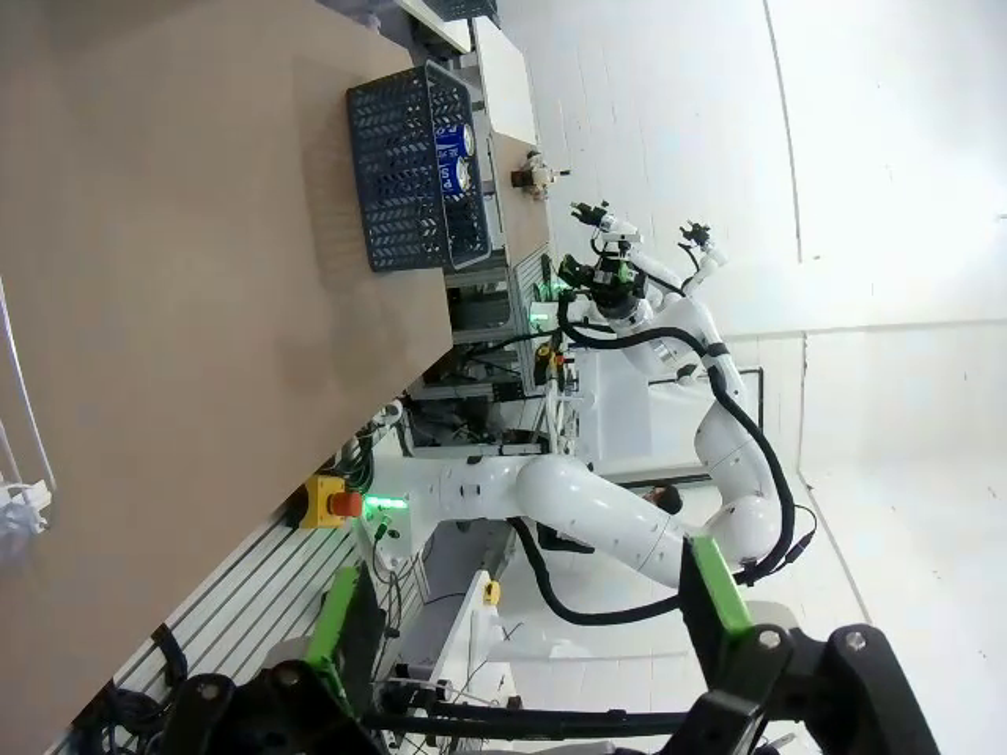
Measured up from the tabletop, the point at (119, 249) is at zero centimetres.
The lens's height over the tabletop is thirty-seven centimetres.
